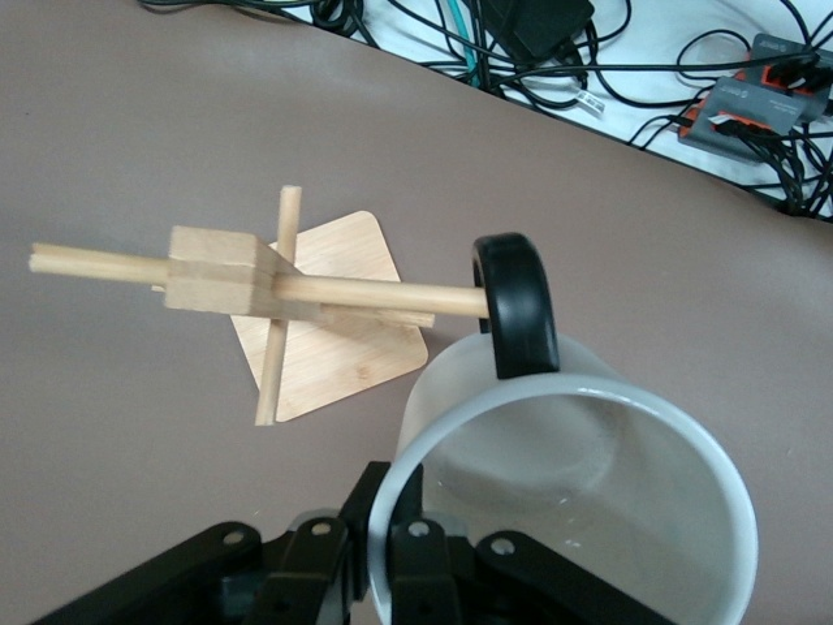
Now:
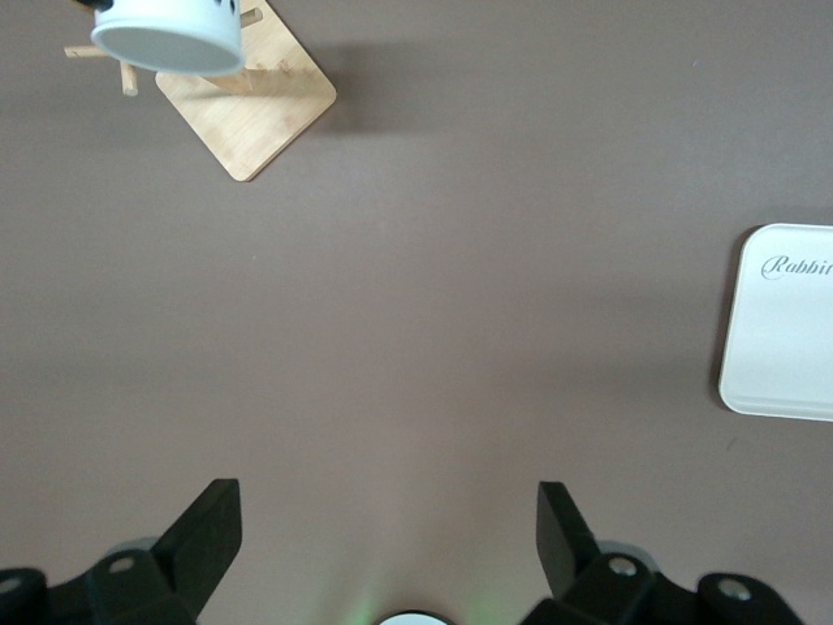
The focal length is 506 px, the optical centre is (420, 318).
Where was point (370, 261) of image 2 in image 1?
hidden
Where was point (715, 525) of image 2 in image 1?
out of view
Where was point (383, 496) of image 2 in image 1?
out of view
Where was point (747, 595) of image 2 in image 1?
on the gripper
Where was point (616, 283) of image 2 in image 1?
out of view
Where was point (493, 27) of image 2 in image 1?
[612, 352]
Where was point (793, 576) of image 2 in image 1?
out of view
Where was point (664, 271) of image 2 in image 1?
out of view
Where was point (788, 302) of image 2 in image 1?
out of view
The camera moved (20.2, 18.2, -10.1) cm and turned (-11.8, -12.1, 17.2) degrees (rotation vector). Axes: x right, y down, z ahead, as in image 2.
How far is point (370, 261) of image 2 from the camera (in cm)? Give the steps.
Same point in image 1: hidden, so can't triangulate
Depth ≈ 61.2 cm
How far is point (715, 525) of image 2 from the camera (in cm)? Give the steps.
Same point in image 1: out of view, so can't triangulate
Depth ≈ 62.7 cm
